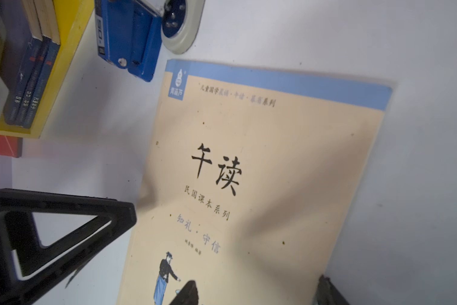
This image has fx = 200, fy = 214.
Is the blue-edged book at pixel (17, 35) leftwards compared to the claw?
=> yes
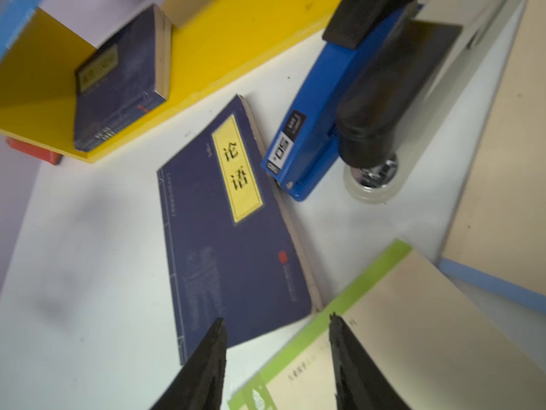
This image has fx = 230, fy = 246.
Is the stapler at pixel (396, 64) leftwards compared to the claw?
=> no
